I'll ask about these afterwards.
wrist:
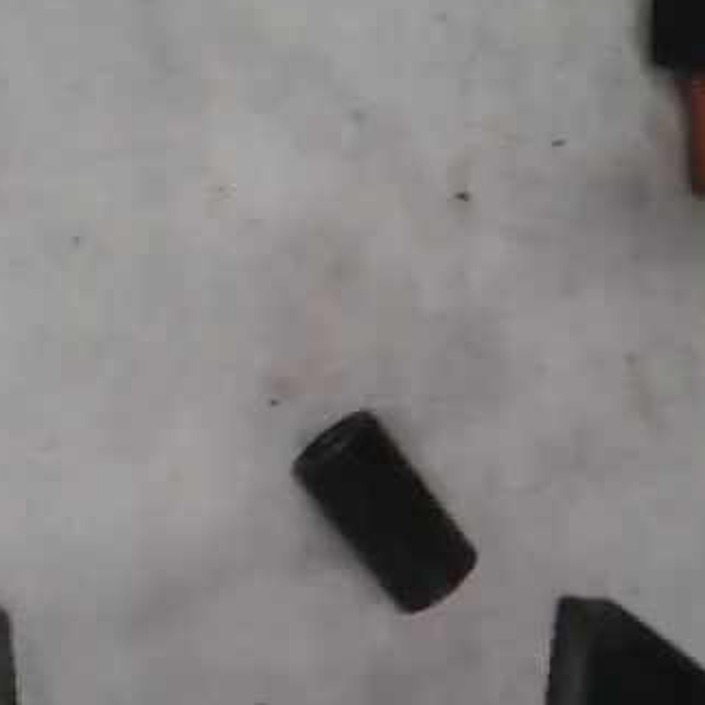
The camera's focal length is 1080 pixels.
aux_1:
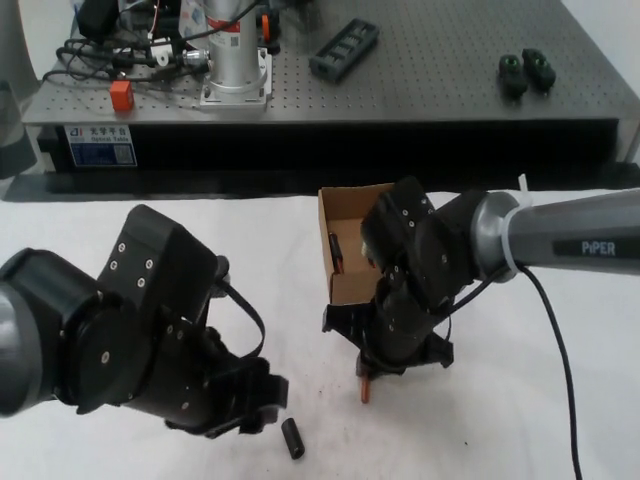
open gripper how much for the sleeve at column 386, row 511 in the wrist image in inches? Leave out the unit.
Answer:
0.7
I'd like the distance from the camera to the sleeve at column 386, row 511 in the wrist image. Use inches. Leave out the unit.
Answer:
7.4
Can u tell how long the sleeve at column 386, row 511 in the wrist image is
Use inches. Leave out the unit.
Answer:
1.4
